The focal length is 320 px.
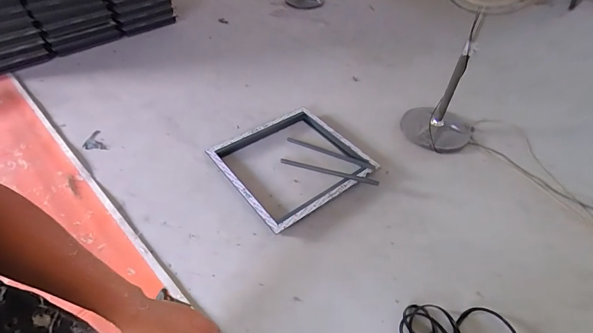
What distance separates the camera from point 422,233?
5.024 ft

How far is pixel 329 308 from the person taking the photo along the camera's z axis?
1.31m

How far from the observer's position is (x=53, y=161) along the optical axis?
1.85m

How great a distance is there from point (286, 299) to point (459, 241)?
841 mm

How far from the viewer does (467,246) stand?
1463 mm

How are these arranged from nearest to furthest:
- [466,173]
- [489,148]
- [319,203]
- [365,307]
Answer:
[365,307] → [319,203] → [466,173] → [489,148]

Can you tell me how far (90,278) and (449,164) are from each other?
1875 millimetres

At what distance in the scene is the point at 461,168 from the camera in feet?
5.90

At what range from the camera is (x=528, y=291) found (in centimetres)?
136.3

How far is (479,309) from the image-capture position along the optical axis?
1.31 metres

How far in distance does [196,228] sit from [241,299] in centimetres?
42.0

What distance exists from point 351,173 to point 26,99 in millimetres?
2324

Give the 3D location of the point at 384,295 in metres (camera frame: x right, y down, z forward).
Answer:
(0.371, 0.548, 1.339)

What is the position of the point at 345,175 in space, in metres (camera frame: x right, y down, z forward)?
(0.270, 0.050, 1.737)

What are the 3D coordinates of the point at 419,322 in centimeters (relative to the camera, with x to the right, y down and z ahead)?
(49.2, 62.3, 126.8)

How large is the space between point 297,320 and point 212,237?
544mm

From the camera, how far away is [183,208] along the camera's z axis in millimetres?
1630

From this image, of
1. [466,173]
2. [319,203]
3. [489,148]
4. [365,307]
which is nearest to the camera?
[365,307]

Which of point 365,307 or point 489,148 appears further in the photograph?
point 489,148

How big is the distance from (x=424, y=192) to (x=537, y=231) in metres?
0.54

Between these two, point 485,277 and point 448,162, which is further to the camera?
point 448,162

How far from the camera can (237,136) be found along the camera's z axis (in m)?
1.96

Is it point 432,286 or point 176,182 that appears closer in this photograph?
point 432,286
